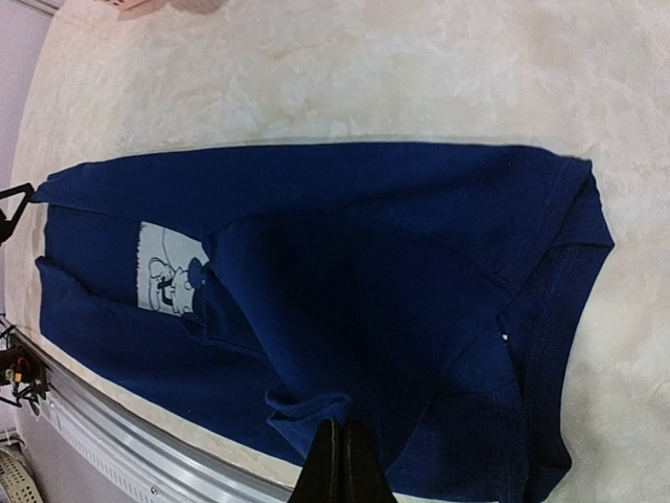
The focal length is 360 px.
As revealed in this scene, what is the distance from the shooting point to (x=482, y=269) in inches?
7.35

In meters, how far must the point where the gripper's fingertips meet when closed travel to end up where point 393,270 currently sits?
0.124

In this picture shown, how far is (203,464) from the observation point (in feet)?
0.899

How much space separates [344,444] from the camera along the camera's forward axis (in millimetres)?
78

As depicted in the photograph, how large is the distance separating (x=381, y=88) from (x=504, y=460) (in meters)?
0.247

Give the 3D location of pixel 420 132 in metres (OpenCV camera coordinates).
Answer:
(0.052, -0.073, 0.210)

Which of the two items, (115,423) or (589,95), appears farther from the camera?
(115,423)

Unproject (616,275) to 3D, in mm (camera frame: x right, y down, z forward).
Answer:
(160, 14, 161)

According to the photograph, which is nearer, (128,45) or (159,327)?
(159,327)

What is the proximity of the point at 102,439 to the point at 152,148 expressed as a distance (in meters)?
0.368

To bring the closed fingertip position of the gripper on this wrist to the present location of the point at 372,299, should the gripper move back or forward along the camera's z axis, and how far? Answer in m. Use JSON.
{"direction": "forward", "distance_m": 0.115}

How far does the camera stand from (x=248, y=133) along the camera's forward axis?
0.261m

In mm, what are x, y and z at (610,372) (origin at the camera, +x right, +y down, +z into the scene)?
(162, 72, 159)

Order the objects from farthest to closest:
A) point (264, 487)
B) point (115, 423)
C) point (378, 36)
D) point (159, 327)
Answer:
point (115, 423) > point (159, 327) > point (264, 487) > point (378, 36)

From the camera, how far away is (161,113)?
30.6cm

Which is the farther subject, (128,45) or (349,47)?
(128,45)

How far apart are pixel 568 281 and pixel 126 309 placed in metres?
0.362

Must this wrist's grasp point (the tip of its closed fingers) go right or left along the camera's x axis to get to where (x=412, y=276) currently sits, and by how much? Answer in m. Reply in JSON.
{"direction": "right", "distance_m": 0.042}

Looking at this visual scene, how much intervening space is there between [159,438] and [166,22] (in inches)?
17.74

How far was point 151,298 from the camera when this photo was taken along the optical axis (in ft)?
0.976

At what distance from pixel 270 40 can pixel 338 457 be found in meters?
0.292

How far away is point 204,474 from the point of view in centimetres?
27.4

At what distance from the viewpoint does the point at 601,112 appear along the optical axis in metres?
0.164

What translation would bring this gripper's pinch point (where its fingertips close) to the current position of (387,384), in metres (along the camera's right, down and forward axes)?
(0.027, 0.022, 0.096)

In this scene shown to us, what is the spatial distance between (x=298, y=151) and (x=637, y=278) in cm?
23.1

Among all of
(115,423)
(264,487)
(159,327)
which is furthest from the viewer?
(115,423)

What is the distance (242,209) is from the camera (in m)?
0.248
